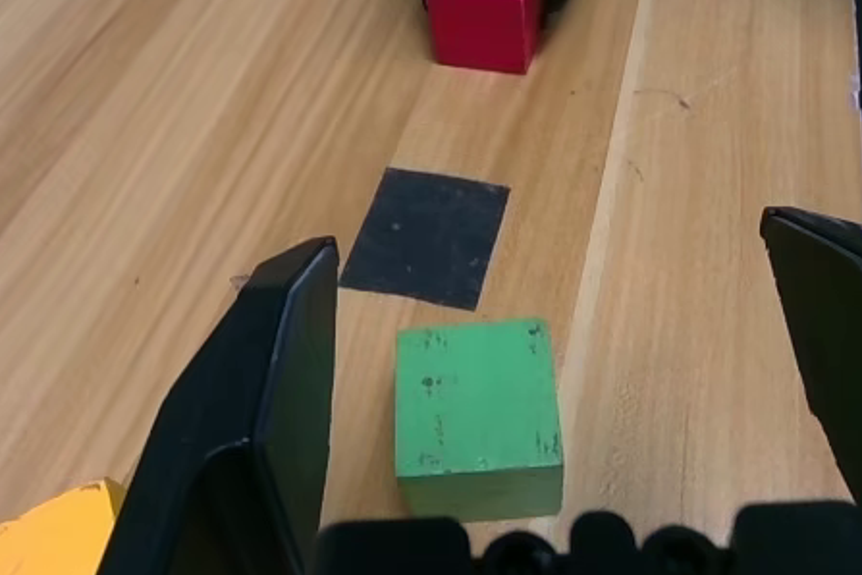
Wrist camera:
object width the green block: 4.1 cm
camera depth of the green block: 19.1 cm
